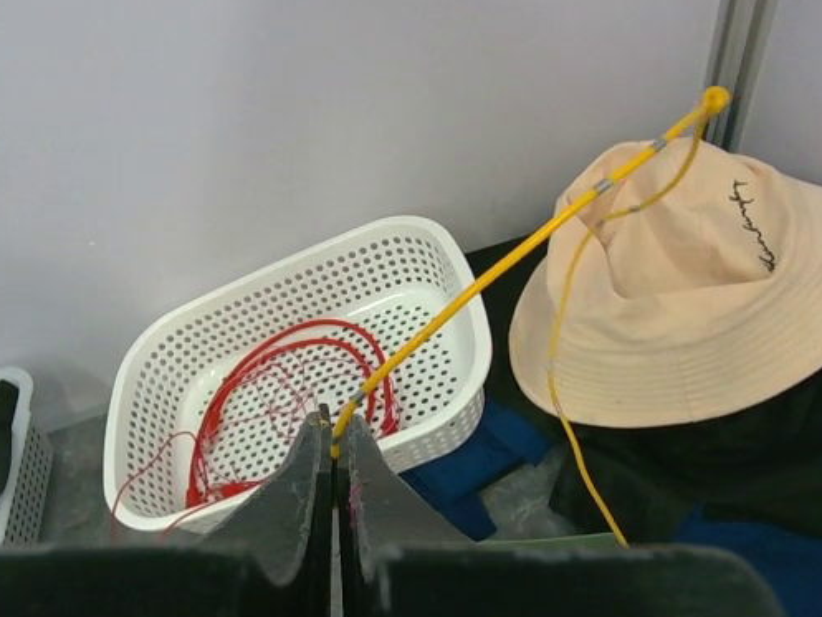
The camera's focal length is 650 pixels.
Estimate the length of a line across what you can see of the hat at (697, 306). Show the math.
Physical span ≈ 21.6 cm
Edge pixels: (659, 424), (746, 157)
Span in the image = sqrt((746 - 659)^2 + (424 - 157)^2) = 281 px
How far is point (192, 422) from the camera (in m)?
0.672
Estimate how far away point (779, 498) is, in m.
0.425
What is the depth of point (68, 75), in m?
0.476
